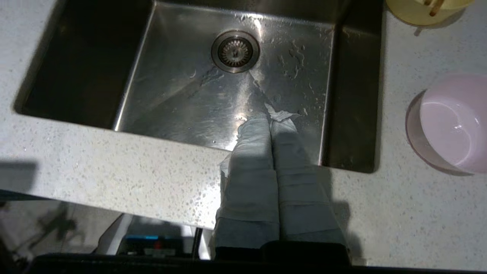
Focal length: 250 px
How wide is the round drain strainer seen at (236,46), for grasping purposes? (Unit: metres)

around 0.119 m

